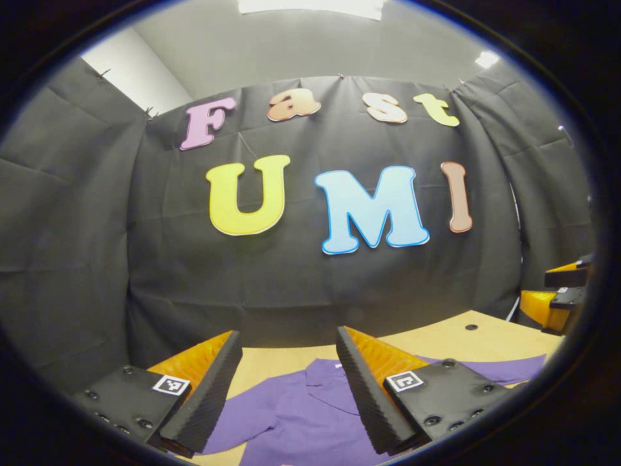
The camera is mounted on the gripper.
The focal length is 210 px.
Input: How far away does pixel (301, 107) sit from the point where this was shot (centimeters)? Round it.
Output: 89
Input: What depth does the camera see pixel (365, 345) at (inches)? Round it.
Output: 5
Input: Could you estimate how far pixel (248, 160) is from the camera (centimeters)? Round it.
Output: 84
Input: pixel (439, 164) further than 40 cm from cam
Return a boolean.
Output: True
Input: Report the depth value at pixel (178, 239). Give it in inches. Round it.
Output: 30
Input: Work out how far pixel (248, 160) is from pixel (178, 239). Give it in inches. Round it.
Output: 20
